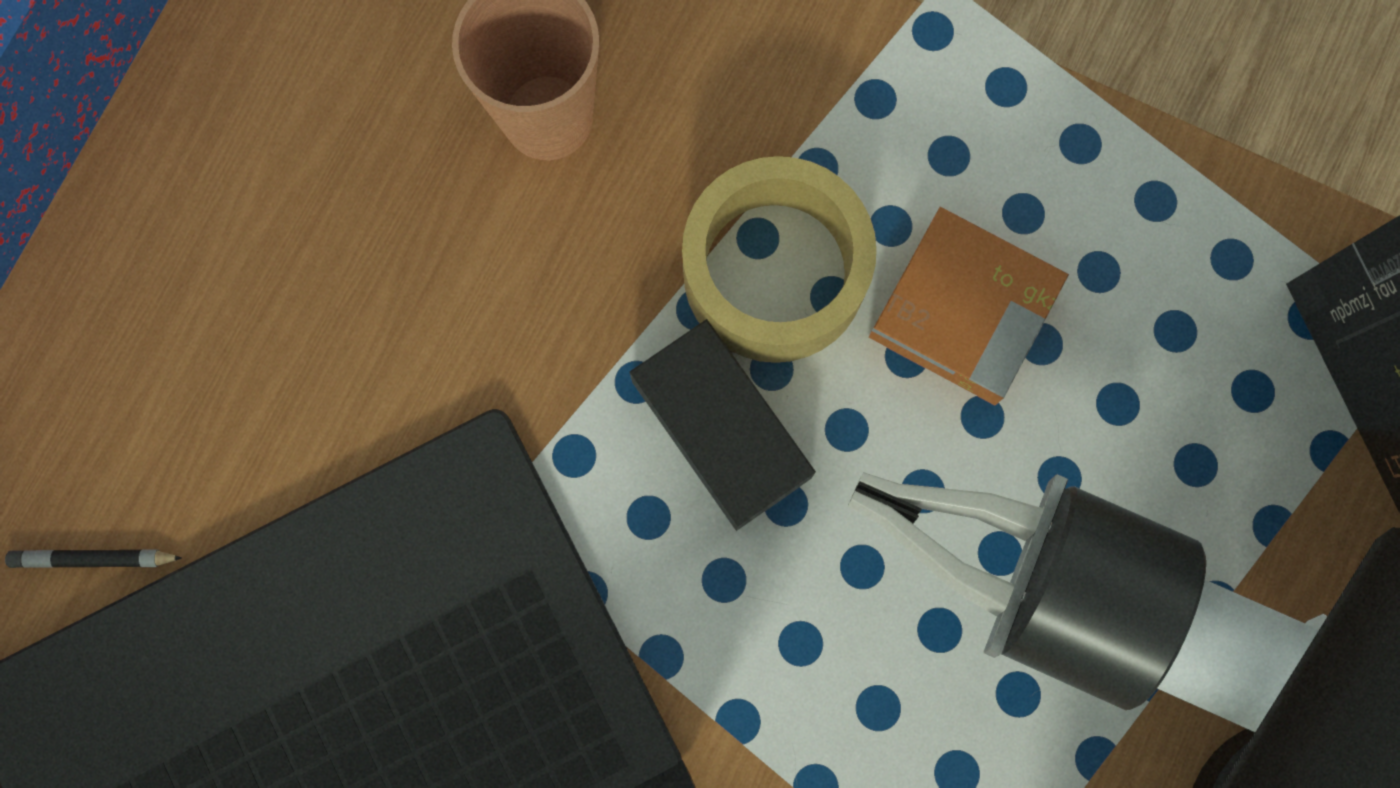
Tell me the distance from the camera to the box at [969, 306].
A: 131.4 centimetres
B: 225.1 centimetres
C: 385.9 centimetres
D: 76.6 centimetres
D

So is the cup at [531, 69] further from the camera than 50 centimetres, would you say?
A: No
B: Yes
B

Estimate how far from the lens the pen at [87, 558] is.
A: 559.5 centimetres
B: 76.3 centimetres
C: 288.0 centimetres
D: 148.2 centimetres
B

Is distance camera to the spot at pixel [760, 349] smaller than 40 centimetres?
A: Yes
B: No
B

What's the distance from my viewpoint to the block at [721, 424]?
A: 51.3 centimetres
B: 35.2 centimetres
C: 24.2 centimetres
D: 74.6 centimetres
D

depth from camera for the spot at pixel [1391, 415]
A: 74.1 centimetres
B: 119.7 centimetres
A

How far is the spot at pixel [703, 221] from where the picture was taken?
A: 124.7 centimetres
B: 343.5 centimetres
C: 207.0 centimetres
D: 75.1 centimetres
D

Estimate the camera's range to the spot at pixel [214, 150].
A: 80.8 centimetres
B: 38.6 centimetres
A

